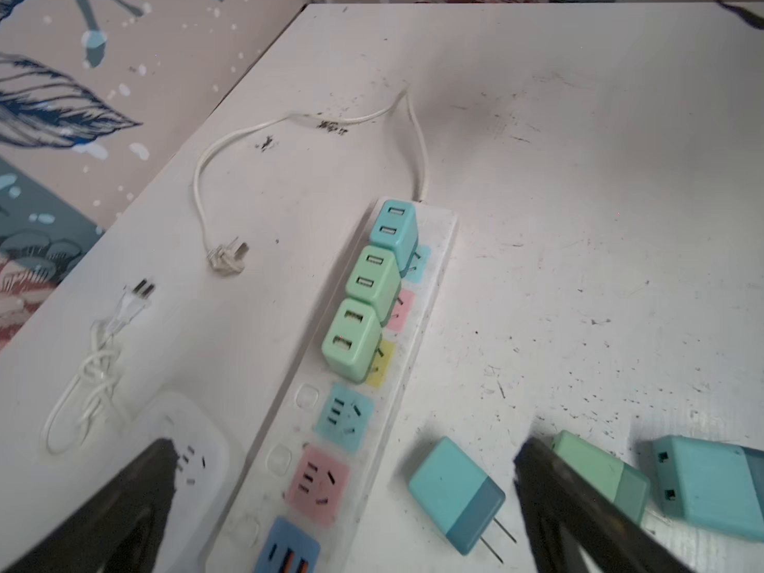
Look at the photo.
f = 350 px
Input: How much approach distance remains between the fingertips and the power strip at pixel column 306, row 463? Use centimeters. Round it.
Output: Estimated 9 centimeters.
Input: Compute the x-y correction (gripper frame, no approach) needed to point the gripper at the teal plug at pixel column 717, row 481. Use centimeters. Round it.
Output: Move 20 centimeters to the right and 10 centimeters down.
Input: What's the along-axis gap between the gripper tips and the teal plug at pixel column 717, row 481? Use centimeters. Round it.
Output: The teal plug at pixel column 717, row 481 is 5 centimeters ahead.
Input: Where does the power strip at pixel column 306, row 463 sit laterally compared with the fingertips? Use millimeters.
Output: It comes to 23 millimeters to the left.
